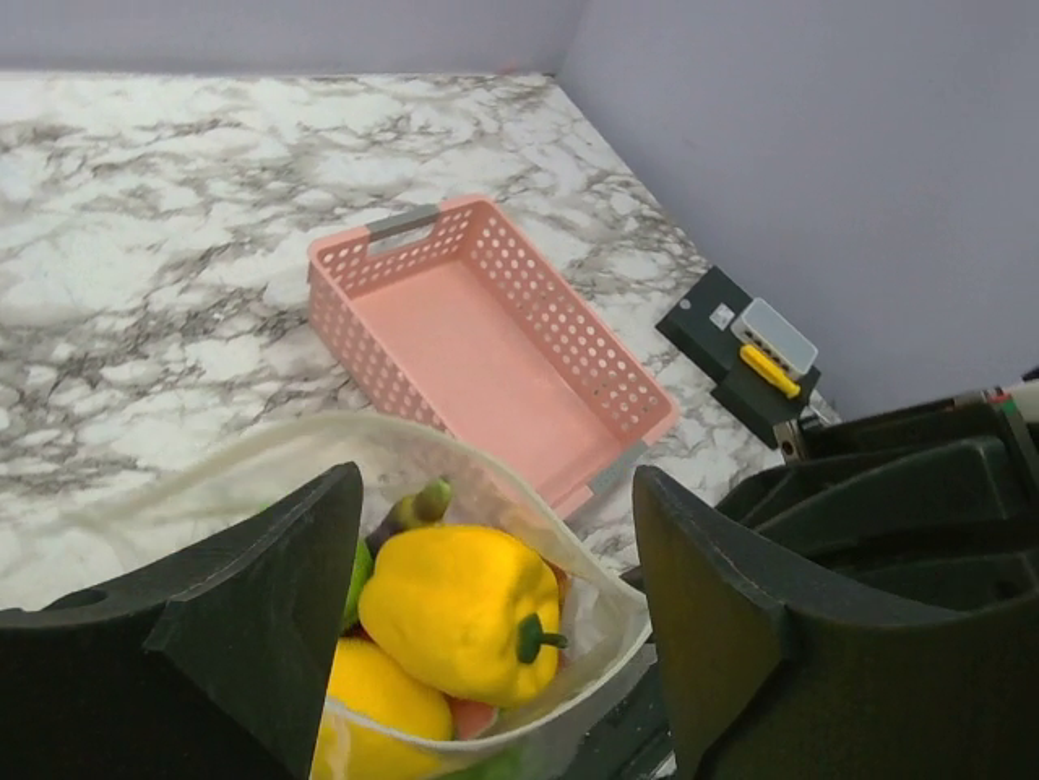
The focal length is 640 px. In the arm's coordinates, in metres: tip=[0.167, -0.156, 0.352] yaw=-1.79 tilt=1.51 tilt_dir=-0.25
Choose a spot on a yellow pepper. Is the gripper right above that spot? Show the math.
Yellow pepper: pixel (460, 600)
Spot straight below the gripper: (298, 719)
Gap right in the picture ≈ 0.028 m
Gap up in the picture ≈ 0.008 m
Picture right, in the arm's axes = (cos(yaw), sin(yaw)) = (cos(-1.79), sin(-1.79)) = (-0.217, -0.976)
Picture up, in the arm's axes = (-sin(yaw), cos(yaw)) = (0.976, -0.217)
Move = gap right × picture right + gap up × picture up = 0.028 × (-0.217, -0.976) + 0.008 × (0.976, -0.217) = (0.002, -0.029) m
Target = tip + move = (0.167, -0.156) + (0.002, -0.029) = (0.169, -0.185) m
Distance to move = √(0.002² + (-0.029)²) = 0.029 m
Lined up (within 0.02 m)? 0.029 ≥ 0.02, so no
